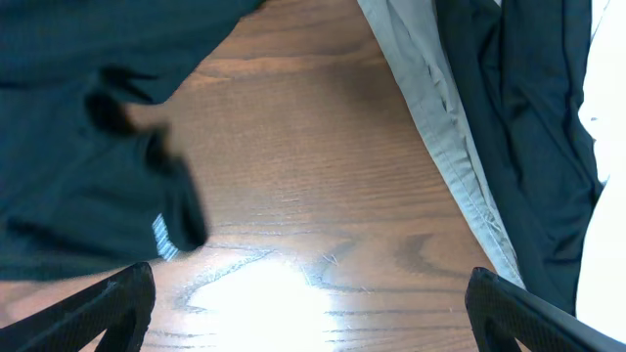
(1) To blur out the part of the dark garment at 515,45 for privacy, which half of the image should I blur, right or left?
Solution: Right
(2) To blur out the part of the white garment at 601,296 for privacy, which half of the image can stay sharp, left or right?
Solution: Left
